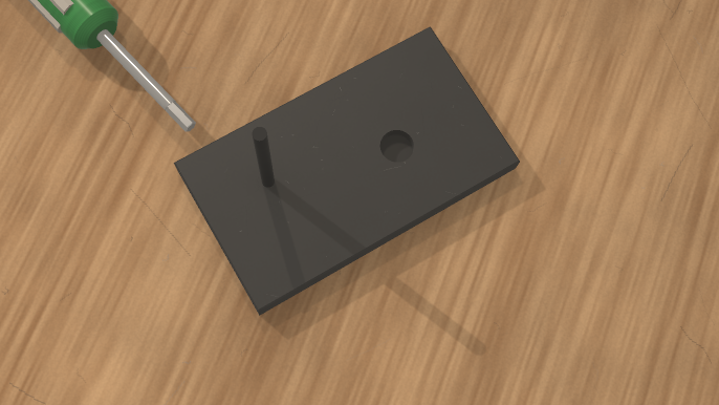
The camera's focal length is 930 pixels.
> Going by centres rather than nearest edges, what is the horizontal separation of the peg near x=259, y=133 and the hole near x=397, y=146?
4 cm.
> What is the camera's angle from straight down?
16°.
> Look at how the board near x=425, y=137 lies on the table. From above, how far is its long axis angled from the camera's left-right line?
31°.
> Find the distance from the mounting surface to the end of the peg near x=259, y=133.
4 cm.
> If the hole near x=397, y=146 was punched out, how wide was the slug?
1 cm.
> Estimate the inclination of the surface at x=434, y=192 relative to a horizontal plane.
0°.
